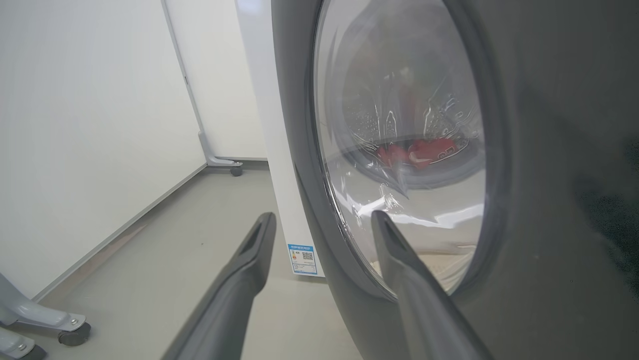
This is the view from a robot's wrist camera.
| the point at (105, 66) range from camera | 29.5 inches. |
| d(the point at (105, 66), the point at (261, 57)) | 28.6 inches. |
| range the point at (246, 116) to the point at (205, 174) | 15.8 inches. |
| proximity winner the point at (246, 116) vs the point at (155, 347) | The point at (155, 347). |
